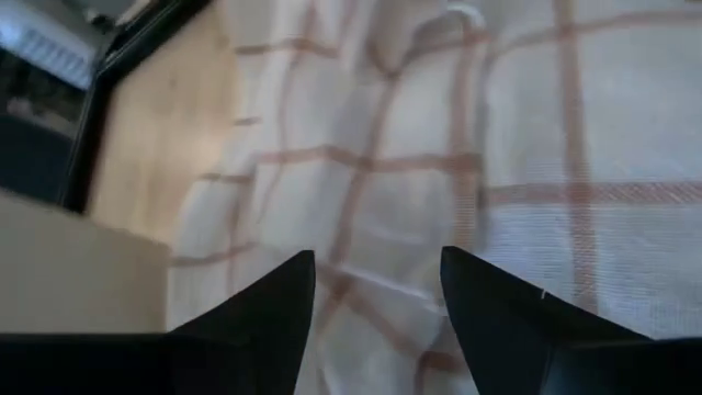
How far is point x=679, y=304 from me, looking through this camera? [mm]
102

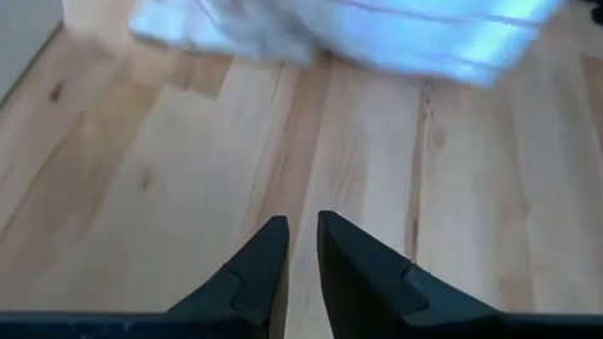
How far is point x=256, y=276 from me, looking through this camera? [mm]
68

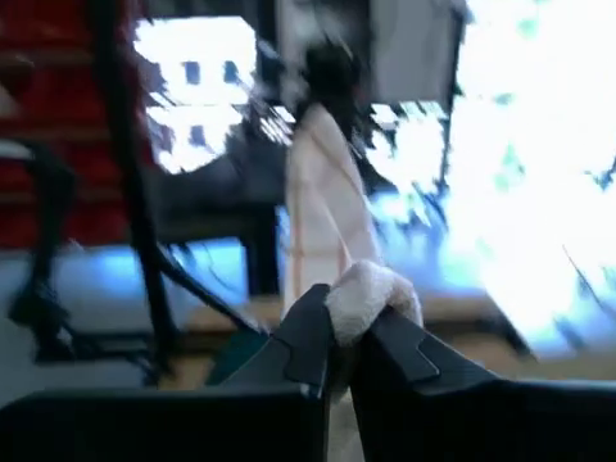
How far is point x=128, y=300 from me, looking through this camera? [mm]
2278

